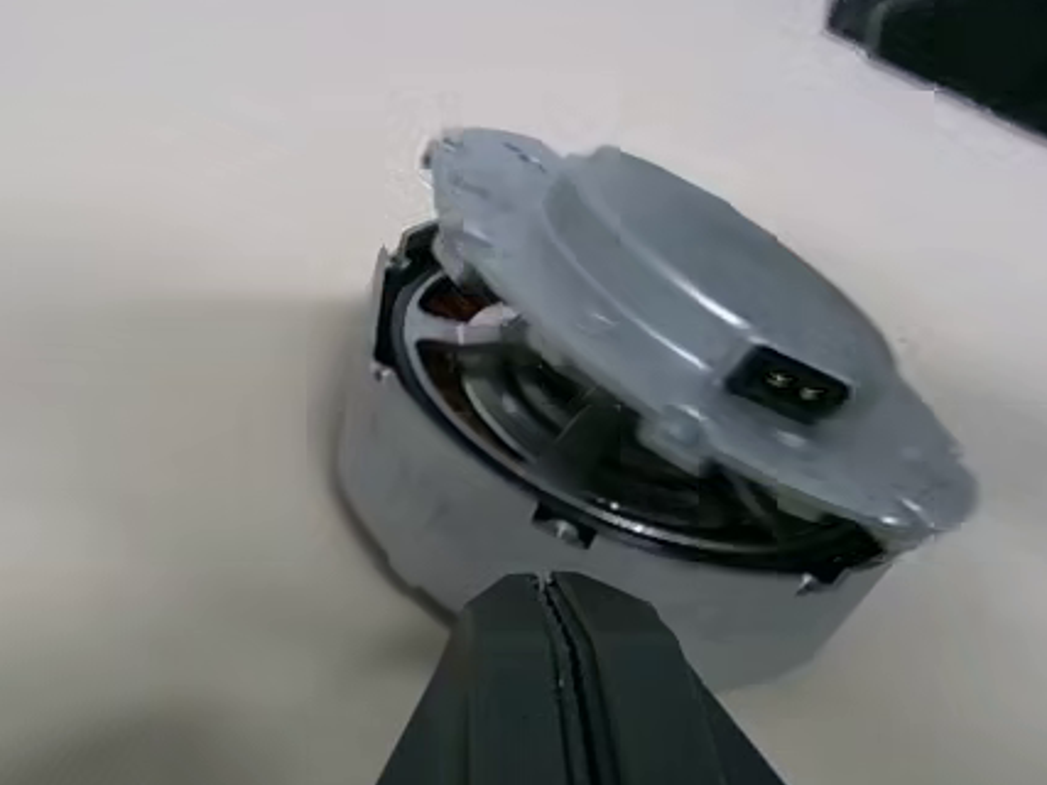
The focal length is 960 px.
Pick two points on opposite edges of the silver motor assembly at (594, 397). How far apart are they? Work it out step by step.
True size ≈ 8.4 cm
Edge pixels: (373, 332), (968, 508)
Size in the image = √((968 - 373)² + (508 - 332)²) = 620 px
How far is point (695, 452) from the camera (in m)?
0.112
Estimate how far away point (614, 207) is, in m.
0.122
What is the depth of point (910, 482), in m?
0.123
